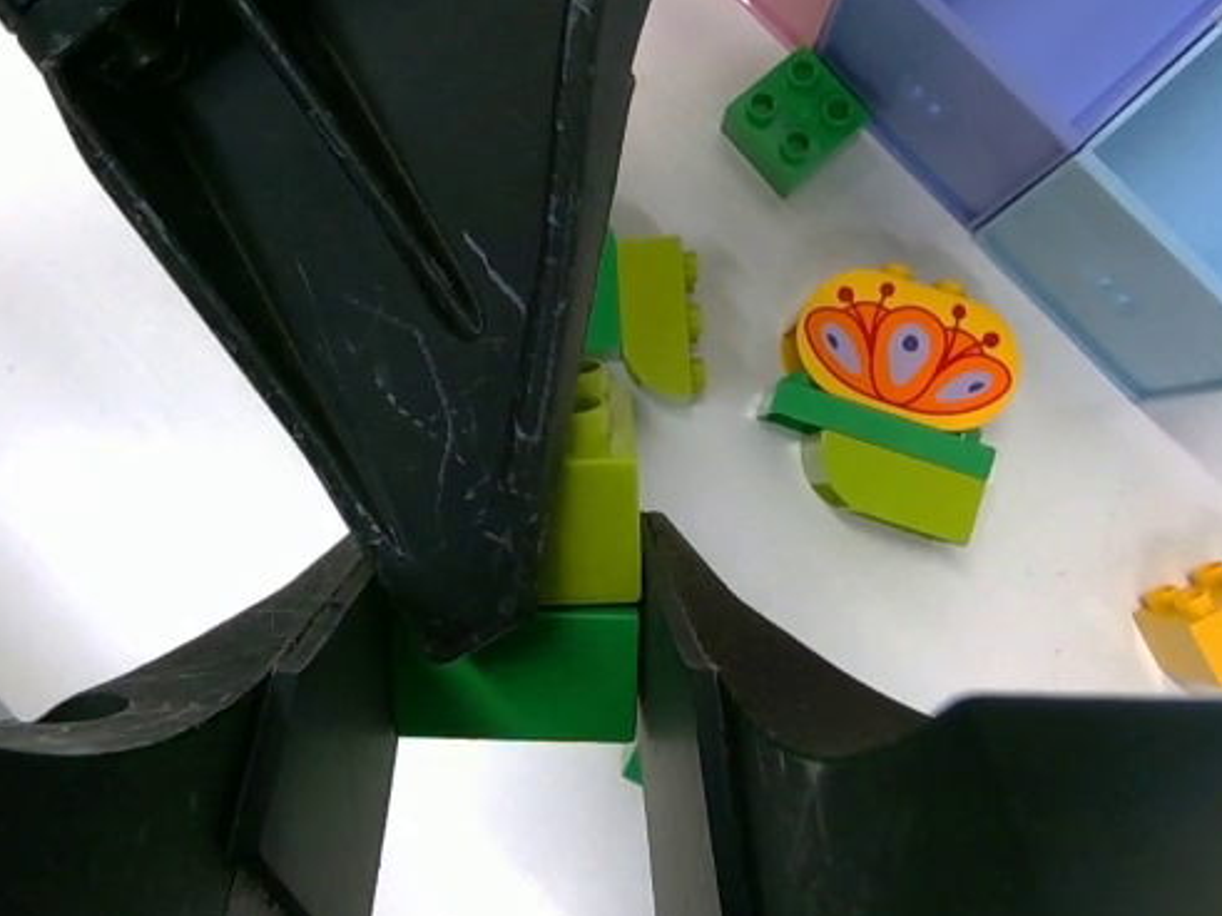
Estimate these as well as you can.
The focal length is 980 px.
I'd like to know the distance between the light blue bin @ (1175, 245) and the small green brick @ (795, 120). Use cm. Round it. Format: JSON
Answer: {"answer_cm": 11}
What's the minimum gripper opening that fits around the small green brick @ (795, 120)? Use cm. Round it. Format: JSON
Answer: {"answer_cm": 4}
